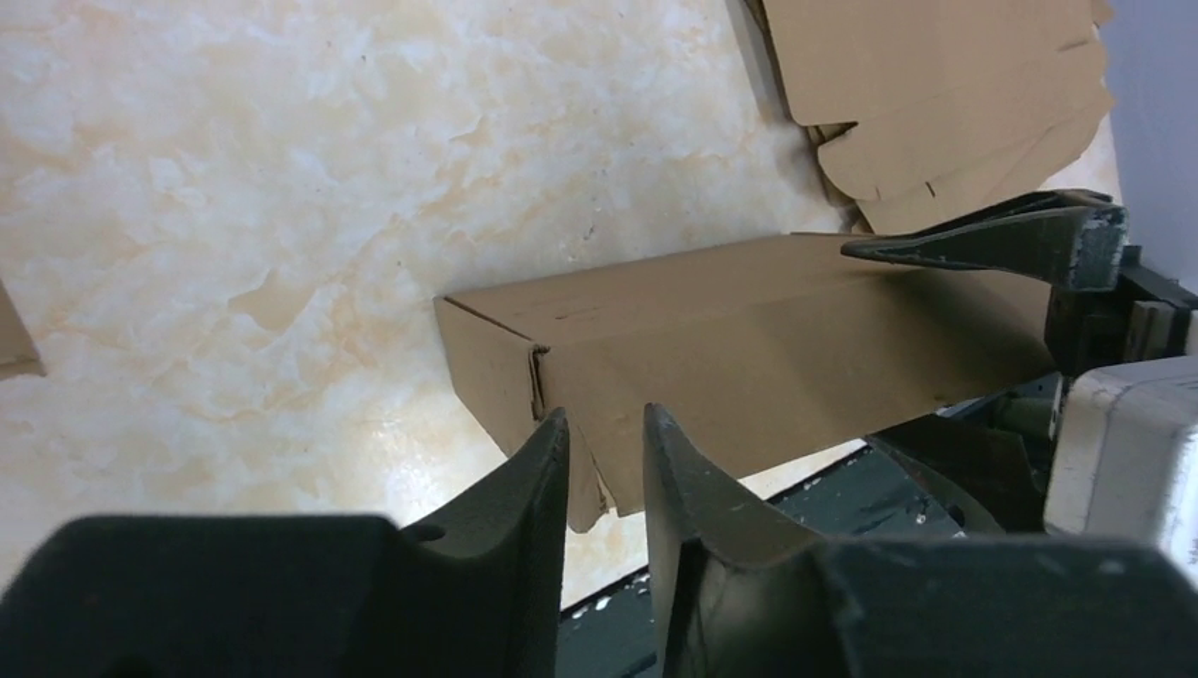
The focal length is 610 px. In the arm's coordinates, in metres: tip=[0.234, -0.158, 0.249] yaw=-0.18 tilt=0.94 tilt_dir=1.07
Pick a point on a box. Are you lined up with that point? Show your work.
Box: at (796, 345)
Where the gripper would land if lowered straight down: (454, 372)
Offset right in the picture: about 0.073 m
Offset up in the picture: about 0.017 m
Picture right, in the arm's axes = (cos(yaw), sin(yaw)) = (cos(-0.18), sin(-0.18)) = (0.984, -0.179)
Picture up, in the arm's axes = (-sin(yaw), cos(yaw)) = (0.179, 0.984)
Move = offset right * picture right + offset up * picture up = 0.073 * (0.984, -0.179) + 0.017 * (0.179, 0.984) = (0.075, 0.004) m
New position = tip + move = (0.234, -0.158) + (0.075, 0.004) = (0.309, -0.154) m
Distance to move = sqrt(0.075^2 + 0.004^2) = 0.075 m
Lined up (within 0.02 m)? 0.075 >= 0.02, so no
